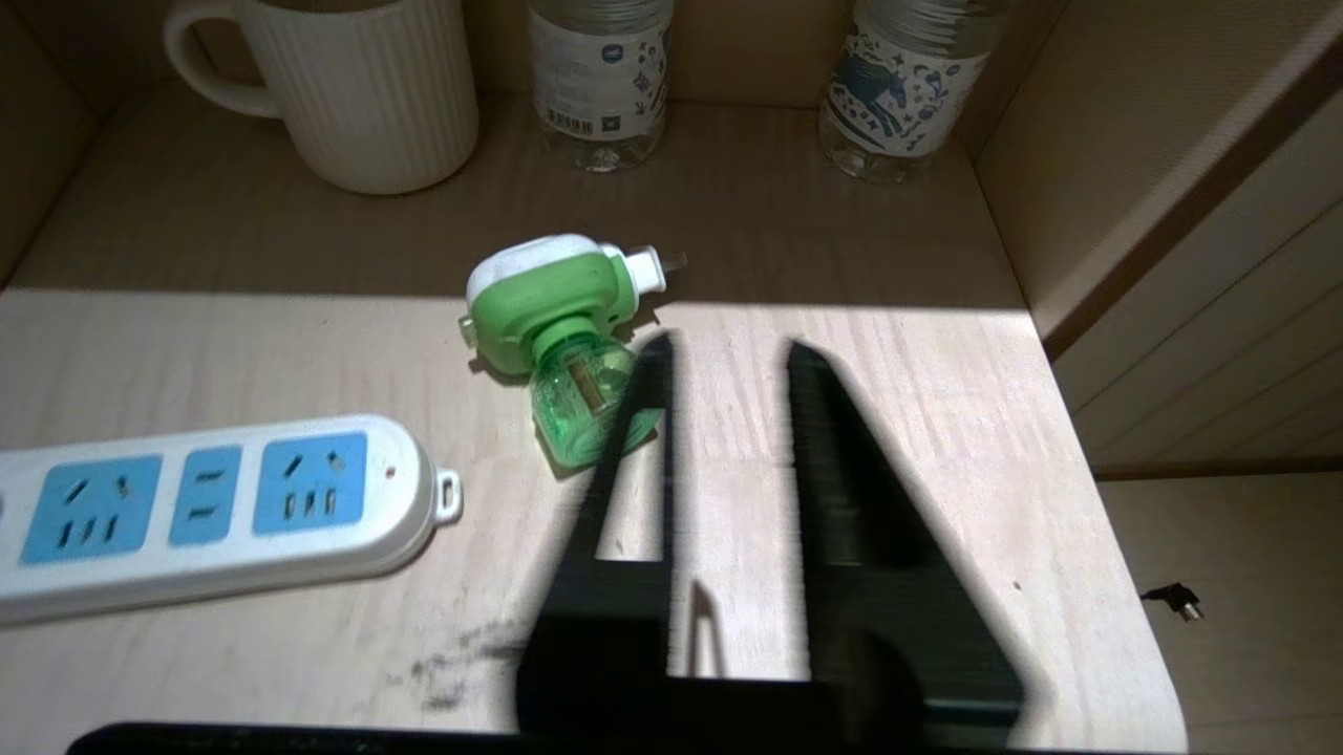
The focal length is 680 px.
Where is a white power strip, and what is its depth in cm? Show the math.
Position in the image: (174, 517)
Edges: (217, 430), (235, 592)
Size in pixels = √((235 − 217)² + (592 − 430)²) = 163 px
Physical size ≈ 5.6 cm
Distance = focal length × physical size / size in pixels = 680 × 5.6 / 163 = 23.4 cm
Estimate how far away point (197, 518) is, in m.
0.220
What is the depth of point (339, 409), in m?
0.280
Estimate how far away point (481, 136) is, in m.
0.375
